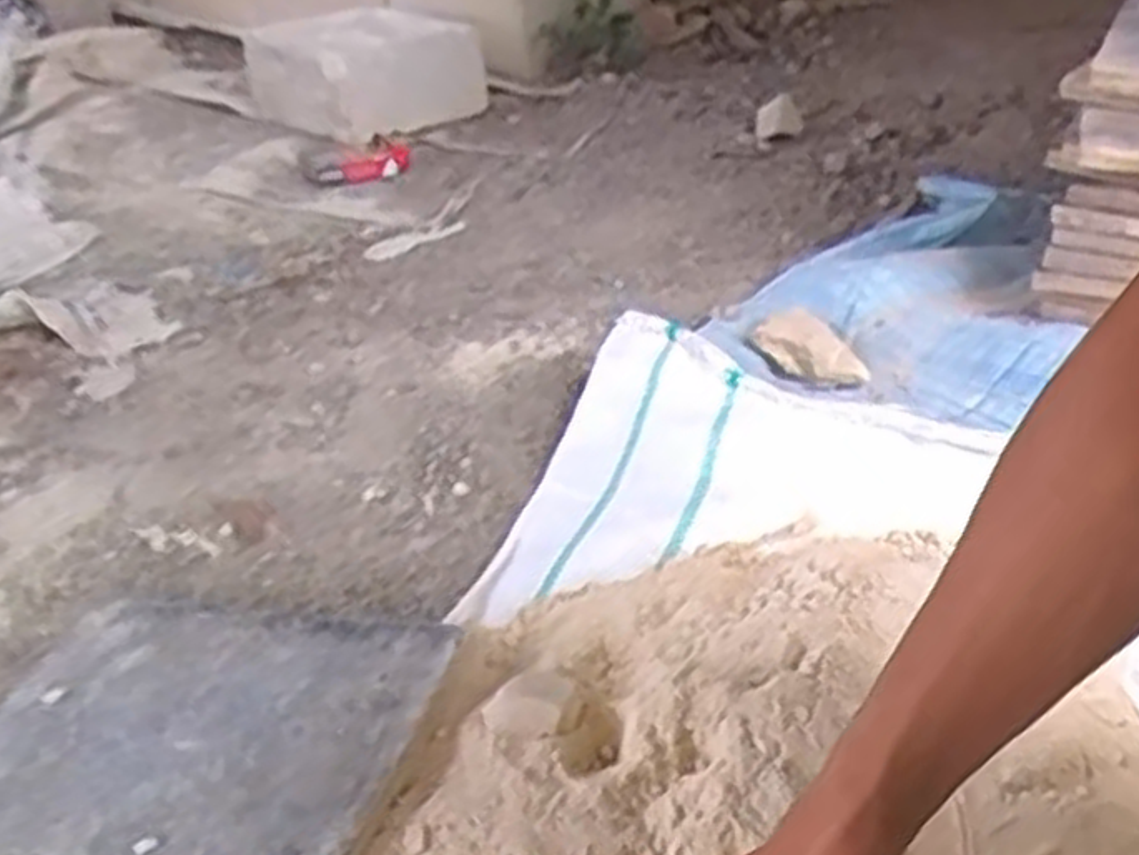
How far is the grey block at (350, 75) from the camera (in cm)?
143.7
